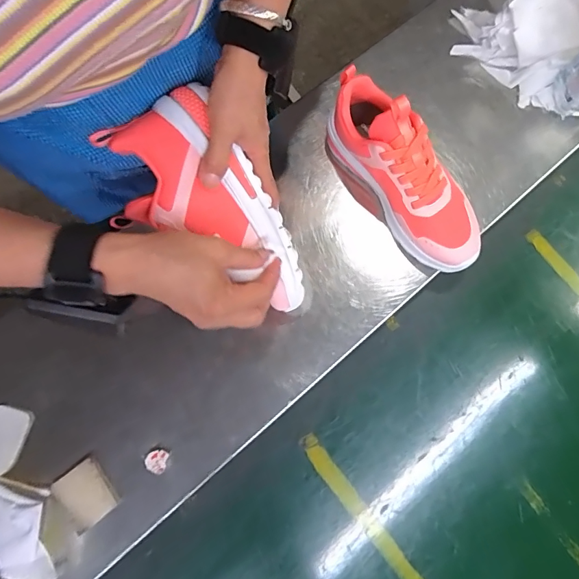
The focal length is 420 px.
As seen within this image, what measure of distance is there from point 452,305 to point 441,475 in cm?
18.0

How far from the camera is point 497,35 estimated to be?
437 mm

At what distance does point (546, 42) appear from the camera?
1.372ft

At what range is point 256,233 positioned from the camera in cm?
38.7

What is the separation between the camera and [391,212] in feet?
1.430

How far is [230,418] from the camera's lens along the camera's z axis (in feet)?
1.494

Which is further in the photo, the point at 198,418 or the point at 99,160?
the point at 198,418

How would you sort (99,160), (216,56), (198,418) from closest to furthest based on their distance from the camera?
(216,56), (99,160), (198,418)

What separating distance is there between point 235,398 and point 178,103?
0.286m

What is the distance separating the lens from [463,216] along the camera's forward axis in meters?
0.409

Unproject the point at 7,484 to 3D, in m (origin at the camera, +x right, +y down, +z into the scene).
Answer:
(-0.261, 0.178, 0.479)

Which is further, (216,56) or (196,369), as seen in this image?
(196,369)

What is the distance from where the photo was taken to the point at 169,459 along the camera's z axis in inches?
18.30

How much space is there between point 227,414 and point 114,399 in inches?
4.59

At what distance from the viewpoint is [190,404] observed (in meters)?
0.460

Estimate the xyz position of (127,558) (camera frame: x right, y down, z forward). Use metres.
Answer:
(-0.150, 0.255, 0.481)

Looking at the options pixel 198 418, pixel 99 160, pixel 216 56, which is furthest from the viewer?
pixel 198 418

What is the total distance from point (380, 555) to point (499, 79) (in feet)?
1.825

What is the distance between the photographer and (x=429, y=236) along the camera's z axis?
0.405 metres

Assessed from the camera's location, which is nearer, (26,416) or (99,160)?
(99,160)

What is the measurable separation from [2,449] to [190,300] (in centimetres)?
29.3

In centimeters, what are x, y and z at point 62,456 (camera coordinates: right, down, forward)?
(-21.3, 15.6, 47.7)

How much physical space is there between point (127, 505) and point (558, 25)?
690mm
